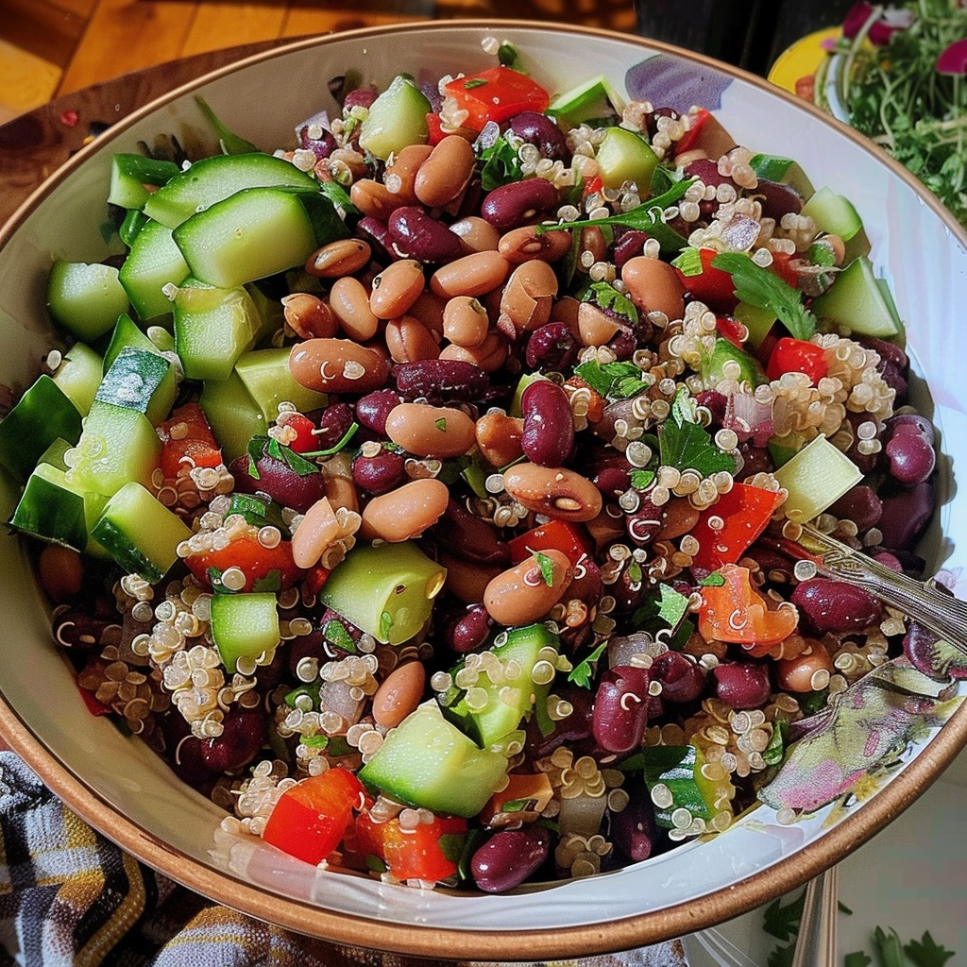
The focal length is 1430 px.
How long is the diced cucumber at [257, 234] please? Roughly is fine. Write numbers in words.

three centimetres

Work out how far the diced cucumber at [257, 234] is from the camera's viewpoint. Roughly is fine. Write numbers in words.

twenty-five centimetres

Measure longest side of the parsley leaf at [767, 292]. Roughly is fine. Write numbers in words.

two centimetres

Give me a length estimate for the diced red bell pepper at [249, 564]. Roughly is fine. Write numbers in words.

two centimetres

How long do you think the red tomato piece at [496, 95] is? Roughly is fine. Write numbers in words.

two centimetres

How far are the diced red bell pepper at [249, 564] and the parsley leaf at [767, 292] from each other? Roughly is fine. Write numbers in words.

ten centimetres

